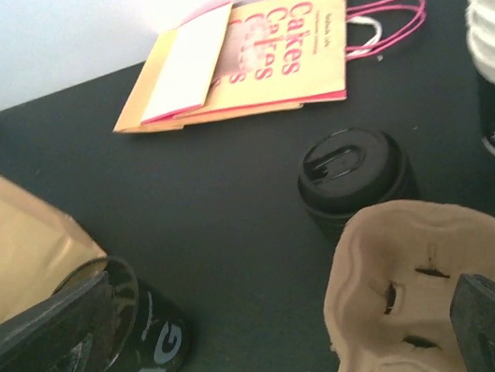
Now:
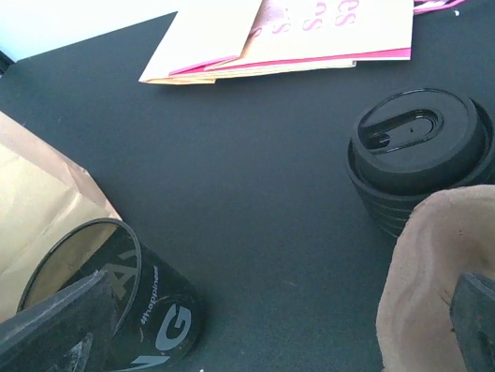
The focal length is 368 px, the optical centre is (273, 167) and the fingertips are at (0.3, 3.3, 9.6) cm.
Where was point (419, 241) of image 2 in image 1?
[351, 247]
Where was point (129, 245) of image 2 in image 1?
[122, 278]
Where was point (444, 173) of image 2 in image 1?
[368, 194]
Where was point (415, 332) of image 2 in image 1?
[351, 314]
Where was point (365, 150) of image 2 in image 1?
[309, 181]
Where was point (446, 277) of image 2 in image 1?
[374, 272]
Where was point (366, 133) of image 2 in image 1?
[309, 167]
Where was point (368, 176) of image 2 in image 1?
[313, 202]
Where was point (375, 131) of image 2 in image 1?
[317, 165]
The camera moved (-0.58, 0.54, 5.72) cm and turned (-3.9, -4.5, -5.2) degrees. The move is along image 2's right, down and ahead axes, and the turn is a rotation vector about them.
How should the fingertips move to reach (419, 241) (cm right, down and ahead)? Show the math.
Match in image 1: (351, 247)
Lens distortion: small
Without the rotation = (351, 247) rotated by (3.9, 4.5, 5.2) degrees = (374, 230)
Disparity in x = 374 − 419 = -45 px
Pixels from centre = 374 − 273 = 101 px
Depth = (focal length × move right − pixels from centre × move ahead) ÷ disparity = (368 × (-0.58) − 101 × 5.72) ÷ (-45) = (-213.44 − 577.72) ÷ (-45) = -791.16 ÷ (-45) = 17.6 cm
Right of the camera = (x − centre x) × depth ÷ focal length = (419 − 273) × 17.6 ÷ 368 = 7.0 cm
Down from the camera = (y − centre y) × depth ÷ focal length = (241 − 167) × 17.6 ÷ 368 = 3.5 cm
Offset = (right, down, depth) − fingertips = (7.0, 3.5, 17.6) − (0.3, 3.3, 9.6) = (6.7, 0.2, 8.0) cm
Would closing now pinch that exact spot? no
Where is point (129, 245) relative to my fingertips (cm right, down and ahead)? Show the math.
Match in image 1: (122, 278)
Lens distortion: small
Without the rotation = (122, 278) rotated by (3.9, 4.5, 5.2) degrees = (149, 236)
Disparity in x = 149 − 129 = 20 px
Pixels from centre = 149 − 273 = -124 px
Depth = (focal length × move right − pixels from centre × move ahead) ÷ disparity = (368 × (-0.58) − (-124) × 5.72) ÷ 20 = (-213.44 − (-709.28)) ÷ 20 = 495.84 ÷ 20 = 24.8 cm
Right of the camera ≈ -9.8 cm
Down from the camera ≈ 5.4 cm
Offset = (right, down, depth) − fingertips = (-9.8, 5.4, 24.8) − (0.3, 3.3, 9.6) = (-10.1, 2.1, 15.2) cm
Would closing now pinch that exact spot? no
